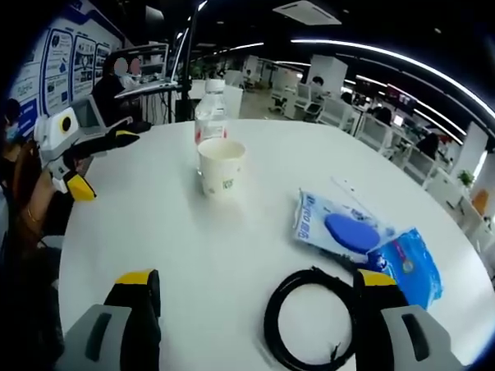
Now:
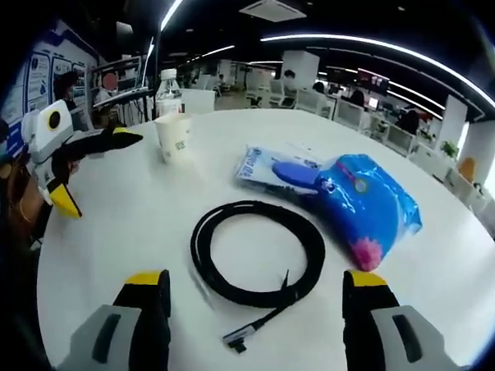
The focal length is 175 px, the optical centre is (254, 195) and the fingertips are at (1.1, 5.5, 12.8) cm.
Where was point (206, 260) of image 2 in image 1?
[273, 333]
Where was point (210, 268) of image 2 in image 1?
[276, 341]
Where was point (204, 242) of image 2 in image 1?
[273, 315]
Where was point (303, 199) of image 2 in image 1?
[353, 265]
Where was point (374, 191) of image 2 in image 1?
[418, 273]
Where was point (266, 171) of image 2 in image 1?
[321, 228]
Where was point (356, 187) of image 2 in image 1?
[403, 266]
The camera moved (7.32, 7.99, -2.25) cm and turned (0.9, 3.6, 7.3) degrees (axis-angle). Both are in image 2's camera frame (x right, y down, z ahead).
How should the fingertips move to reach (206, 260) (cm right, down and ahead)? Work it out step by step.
Same point in image 1: (273, 333)
Lens distortion: too large to triangulate
Depth by eye ~ 14.2 cm
Right of the camera ~ -4.3 cm
Down from the camera ~ 5.7 cm
Offset = (right, down, depth) - fingertips = (-4.3, 5.7, 14.2) - (1.1, 5.5, 12.8) = (-5.4, 0.2, 1.4) cm
Would the fingertips close on that exact spot? no
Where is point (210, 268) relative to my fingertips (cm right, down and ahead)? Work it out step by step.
Same point in image 1: (276, 341)
Lens distortion: too large to triangulate
Depth by eye ~ 13.6 cm
Right of the camera ~ -3.8 cm
Down from the camera ~ 6.2 cm
Offset = (right, down, depth) - fingertips = (-3.8, 6.2, 13.6) - (1.1, 5.5, 12.8) = (-4.9, 0.7, 0.8) cm
Would the fingertips close on that exact spot? maybe
